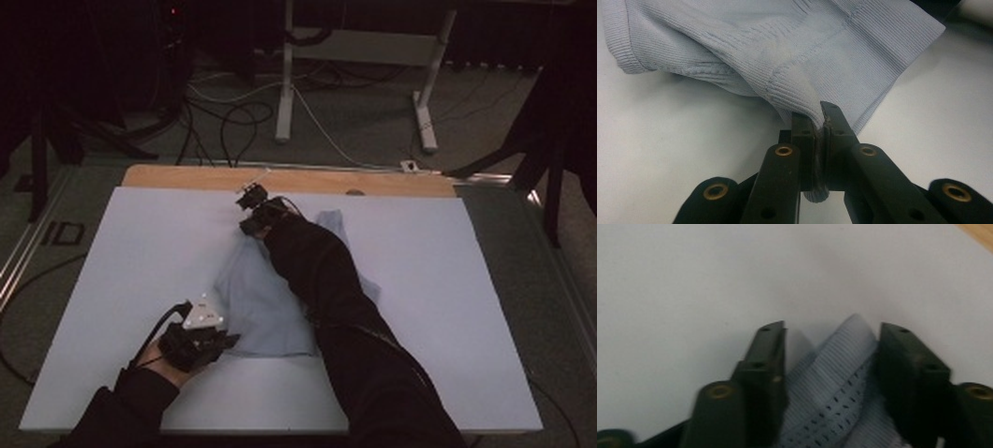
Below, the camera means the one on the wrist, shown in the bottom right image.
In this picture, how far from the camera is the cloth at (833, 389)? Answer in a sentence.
From where the picture was taken, the cloth at (833, 389) is about 8.9cm away.
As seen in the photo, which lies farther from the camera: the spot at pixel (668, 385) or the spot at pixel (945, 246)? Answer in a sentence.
Comparing how far the spot at pixel (668, 385) and the spot at pixel (945, 246) are from the camera, the farther is the spot at pixel (945, 246).
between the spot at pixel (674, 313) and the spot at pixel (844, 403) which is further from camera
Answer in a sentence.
Between the spot at pixel (674, 313) and the spot at pixel (844, 403), the greater distance from the camera belongs to the spot at pixel (674, 313).
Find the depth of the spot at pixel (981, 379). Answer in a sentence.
The range from the camera to the spot at pixel (981, 379) is 11.2cm.
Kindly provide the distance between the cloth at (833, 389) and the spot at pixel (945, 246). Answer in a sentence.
The actual distance between the cloth at (833, 389) and the spot at pixel (945, 246) is close to 9.7cm.
